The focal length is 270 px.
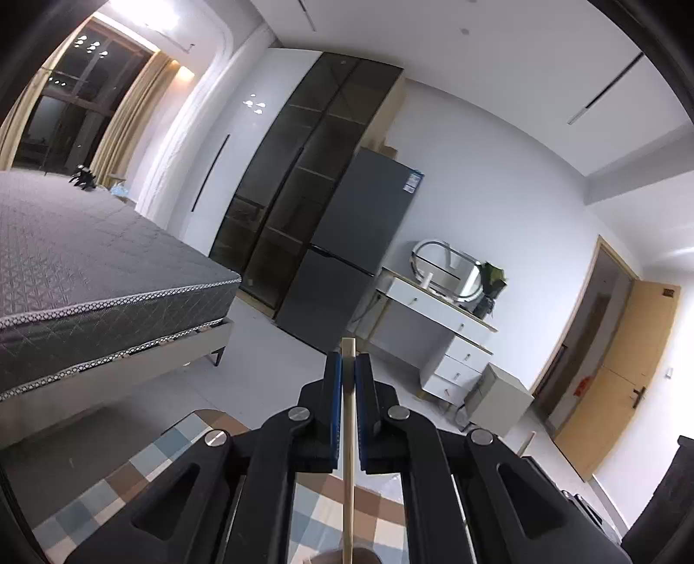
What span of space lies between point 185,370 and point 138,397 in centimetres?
29.5

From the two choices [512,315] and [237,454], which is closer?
[237,454]

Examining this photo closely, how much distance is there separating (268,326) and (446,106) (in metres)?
2.46

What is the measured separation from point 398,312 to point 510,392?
1.15 meters

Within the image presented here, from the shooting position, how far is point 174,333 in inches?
29.67

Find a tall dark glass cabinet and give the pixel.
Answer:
[303,182]

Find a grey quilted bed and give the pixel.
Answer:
[87, 277]

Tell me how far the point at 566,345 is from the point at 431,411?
131.37 inches

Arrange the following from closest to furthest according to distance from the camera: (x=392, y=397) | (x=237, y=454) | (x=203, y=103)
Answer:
(x=237, y=454), (x=392, y=397), (x=203, y=103)

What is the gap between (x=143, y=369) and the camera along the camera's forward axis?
2.027ft

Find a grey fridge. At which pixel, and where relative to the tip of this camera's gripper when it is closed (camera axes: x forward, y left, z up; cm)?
[347, 260], offset (158.8, -0.9, 26.7)

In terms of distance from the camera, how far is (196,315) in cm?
84.4

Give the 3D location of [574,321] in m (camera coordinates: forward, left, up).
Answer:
(3.109, -3.665, -0.408)

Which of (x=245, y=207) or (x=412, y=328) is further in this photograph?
(x=412, y=328)

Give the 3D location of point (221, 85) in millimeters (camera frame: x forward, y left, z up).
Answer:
(1691, 1149, 1942)

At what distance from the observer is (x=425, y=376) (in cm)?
191.0

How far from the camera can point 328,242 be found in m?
1.72

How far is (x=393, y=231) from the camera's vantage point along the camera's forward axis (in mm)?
1648

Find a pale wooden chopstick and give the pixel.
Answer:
(348, 455)

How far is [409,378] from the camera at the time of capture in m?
2.08

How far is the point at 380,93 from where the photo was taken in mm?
1647
